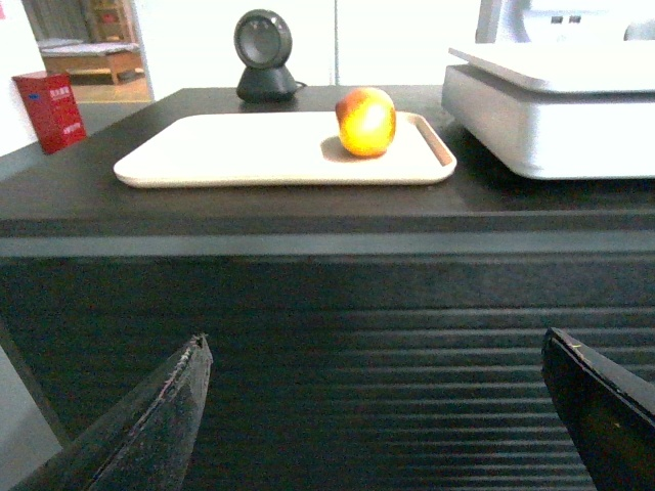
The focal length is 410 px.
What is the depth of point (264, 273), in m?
0.33
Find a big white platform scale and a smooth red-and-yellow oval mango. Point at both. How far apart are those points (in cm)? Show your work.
Big white platform scale: at (553, 107), depth ≈ 29.3 cm
Smooth red-and-yellow oval mango: at (365, 122), depth ≈ 39.0 cm
Offset in the image plane ≈ 12.9 cm
Depth offset = 39.0 - 29.3 = 9.7 cm
Straight-line distance = √(offset in the image plane² + depth offset²) = √(12.9² + 9.7²) = 16.1 cm
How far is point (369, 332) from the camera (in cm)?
35.6
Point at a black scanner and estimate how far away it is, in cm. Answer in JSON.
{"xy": [265, 56], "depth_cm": 66.1}
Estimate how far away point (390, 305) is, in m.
0.34
